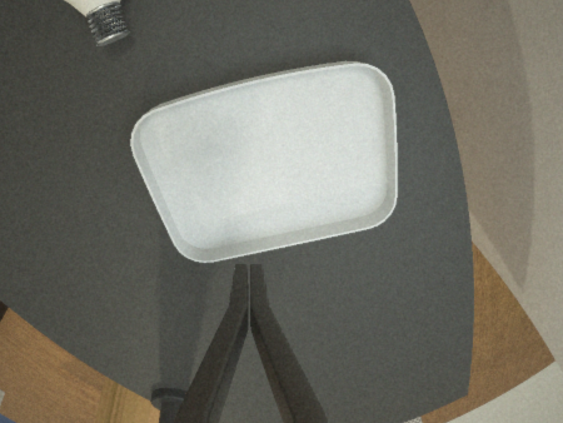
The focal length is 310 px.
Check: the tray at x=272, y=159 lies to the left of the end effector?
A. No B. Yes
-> A. No
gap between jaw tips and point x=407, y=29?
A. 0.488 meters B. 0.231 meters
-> B. 0.231 meters
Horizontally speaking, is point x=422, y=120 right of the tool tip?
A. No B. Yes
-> B. Yes
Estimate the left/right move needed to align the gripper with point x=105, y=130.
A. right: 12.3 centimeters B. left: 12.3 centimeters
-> B. left: 12.3 centimeters
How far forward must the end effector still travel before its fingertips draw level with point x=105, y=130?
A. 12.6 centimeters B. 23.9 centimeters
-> A. 12.6 centimeters
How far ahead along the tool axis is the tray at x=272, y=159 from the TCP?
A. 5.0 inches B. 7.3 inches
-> A. 5.0 inches
